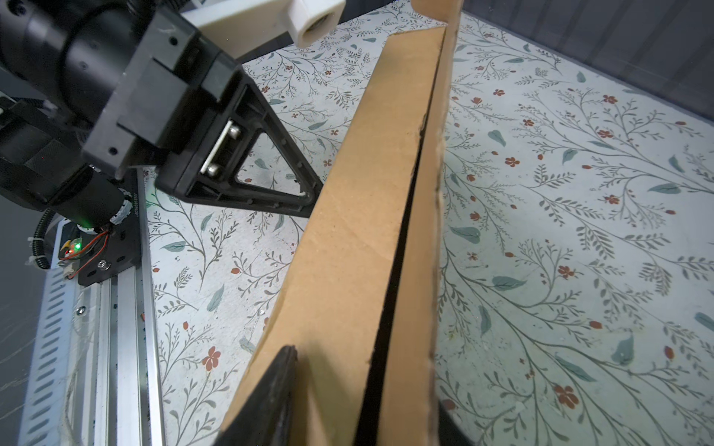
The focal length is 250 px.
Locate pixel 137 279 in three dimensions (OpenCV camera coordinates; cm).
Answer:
(-25.4, 7.2, 31.0)

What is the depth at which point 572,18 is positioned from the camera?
43.4 centimetres

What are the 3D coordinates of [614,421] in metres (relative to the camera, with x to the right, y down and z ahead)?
(0.209, 0.147, 0.193)

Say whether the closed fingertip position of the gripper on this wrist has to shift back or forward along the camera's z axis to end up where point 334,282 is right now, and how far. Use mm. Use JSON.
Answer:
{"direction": "forward", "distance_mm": 19}

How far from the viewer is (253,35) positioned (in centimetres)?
13.7

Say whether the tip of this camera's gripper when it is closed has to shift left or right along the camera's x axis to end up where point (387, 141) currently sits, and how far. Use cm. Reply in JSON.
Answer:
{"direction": "right", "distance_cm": 2.6}

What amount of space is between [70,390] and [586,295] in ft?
1.684

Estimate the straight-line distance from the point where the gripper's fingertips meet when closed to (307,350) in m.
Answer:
0.015

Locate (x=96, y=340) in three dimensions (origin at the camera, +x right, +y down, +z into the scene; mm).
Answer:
(-270, 127, 274)

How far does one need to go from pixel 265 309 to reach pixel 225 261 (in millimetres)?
81

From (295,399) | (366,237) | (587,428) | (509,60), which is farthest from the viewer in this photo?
(509,60)

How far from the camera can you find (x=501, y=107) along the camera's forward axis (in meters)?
0.385

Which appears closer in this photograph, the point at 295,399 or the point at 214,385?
the point at 295,399

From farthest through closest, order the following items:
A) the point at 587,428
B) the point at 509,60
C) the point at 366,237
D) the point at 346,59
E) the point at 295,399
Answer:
the point at 346,59 > the point at 509,60 > the point at 587,428 > the point at 366,237 > the point at 295,399

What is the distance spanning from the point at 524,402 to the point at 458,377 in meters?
0.050

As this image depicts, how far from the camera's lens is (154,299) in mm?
291

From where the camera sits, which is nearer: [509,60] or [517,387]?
[517,387]

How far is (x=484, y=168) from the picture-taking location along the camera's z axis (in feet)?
1.085

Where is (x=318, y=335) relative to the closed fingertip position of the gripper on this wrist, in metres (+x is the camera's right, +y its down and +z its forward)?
(-0.009, -0.005, 0.009)

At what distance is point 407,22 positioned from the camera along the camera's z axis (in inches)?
22.09

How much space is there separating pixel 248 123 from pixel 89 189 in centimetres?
32.6

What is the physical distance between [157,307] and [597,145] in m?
0.575

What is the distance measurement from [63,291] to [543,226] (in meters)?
0.575

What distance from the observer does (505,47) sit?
1.524 ft

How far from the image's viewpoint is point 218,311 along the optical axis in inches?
10.84

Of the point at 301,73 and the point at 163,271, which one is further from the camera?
the point at 301,73

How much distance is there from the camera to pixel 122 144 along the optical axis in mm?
96
